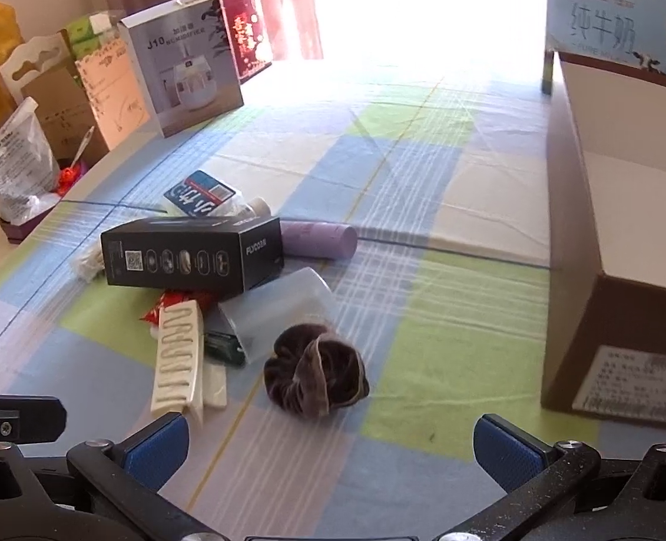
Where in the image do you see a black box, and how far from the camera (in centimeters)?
(192, 255), 29.7 centimeters

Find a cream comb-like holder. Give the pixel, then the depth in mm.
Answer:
[179, 370], 246 mm

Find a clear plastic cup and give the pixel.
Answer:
[281, 310]

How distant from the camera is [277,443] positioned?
0.814 feet

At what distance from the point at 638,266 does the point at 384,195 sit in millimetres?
242

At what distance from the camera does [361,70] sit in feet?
2.237

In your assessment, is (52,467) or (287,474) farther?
(287,474)

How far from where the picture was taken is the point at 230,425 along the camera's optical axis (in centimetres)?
26.1

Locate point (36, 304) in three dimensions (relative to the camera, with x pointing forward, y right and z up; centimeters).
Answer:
(37.3, -30.1, -2.8)

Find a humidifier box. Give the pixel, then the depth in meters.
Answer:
(183, 63), 0.537 meters

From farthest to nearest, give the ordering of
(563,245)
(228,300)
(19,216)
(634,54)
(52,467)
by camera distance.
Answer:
(19,216) → (634,54) → (228,300) → (563,245) → (52,467)

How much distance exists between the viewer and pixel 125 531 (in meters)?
0.052

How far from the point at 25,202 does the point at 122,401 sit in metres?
1.037

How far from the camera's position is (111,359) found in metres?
0.310

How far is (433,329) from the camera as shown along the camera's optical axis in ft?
0.978

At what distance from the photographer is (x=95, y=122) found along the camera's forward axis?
1098 mm

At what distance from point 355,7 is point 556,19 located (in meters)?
1.210

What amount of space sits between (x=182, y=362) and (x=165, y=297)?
3.24 inches

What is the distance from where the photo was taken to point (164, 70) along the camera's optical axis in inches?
20.82

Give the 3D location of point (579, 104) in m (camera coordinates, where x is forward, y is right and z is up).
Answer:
(0.399, 0.264, 0.185)

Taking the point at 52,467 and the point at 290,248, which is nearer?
the point at 52,467

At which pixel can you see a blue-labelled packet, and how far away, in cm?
(196, 193), 41.2 cm

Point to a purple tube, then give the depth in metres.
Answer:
(322,240), 0.348 metres
